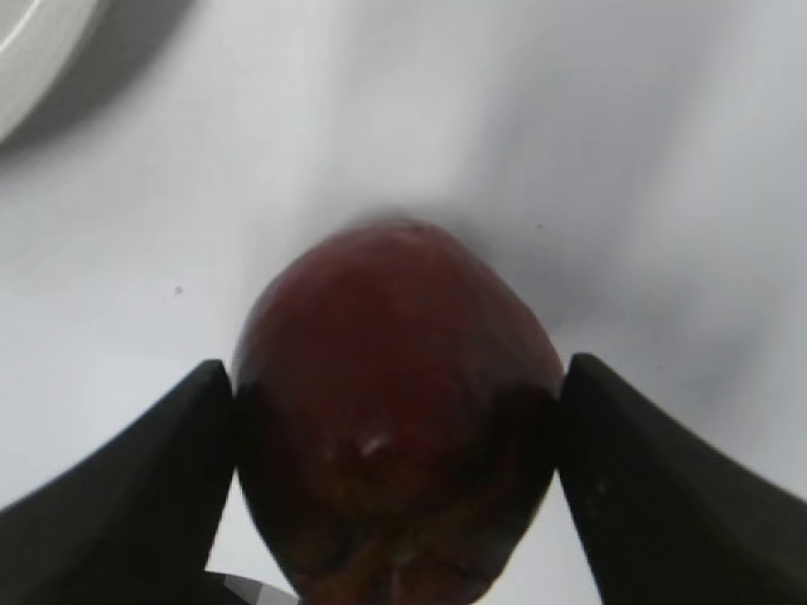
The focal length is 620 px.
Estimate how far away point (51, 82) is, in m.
0.13
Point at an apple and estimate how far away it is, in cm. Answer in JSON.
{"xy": [399, 378], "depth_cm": 9.9}
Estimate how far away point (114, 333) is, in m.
0.18
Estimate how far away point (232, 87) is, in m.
0.15
